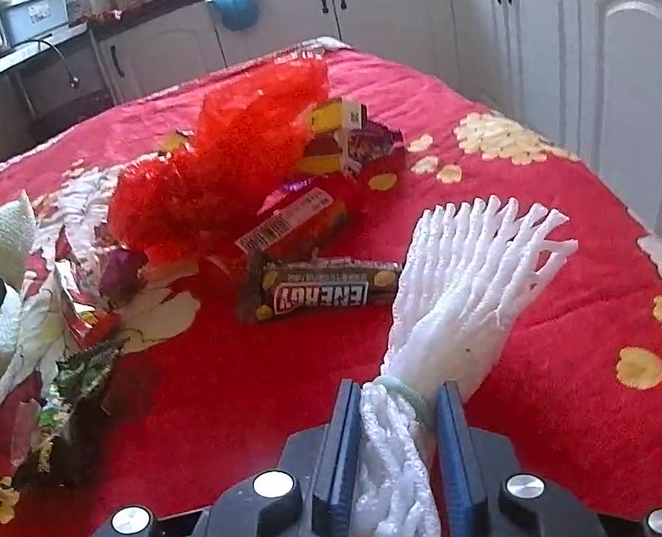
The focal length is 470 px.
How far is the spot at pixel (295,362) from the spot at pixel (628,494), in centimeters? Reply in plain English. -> From the spot at pixel (295,362) to the spot at pixel (628,494) it is 12.8 cm.
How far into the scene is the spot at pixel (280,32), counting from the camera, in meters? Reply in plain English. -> Seen from the camera, the spot at pixel (280,32) lies at a depth of 1.476 m.
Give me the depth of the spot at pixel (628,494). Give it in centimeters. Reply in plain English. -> The spot at pixel (628,494) lies at roughly 10.3 cm from the camera.
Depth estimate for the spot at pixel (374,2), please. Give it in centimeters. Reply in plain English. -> The camera is separated from the spot at pixel (374,2) by 144.3 cm.
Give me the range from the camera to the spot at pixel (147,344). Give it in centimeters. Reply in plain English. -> The spot at pixel (147,344) has a depth from the camera of 20.9 cm.
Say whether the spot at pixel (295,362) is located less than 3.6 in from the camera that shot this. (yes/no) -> No
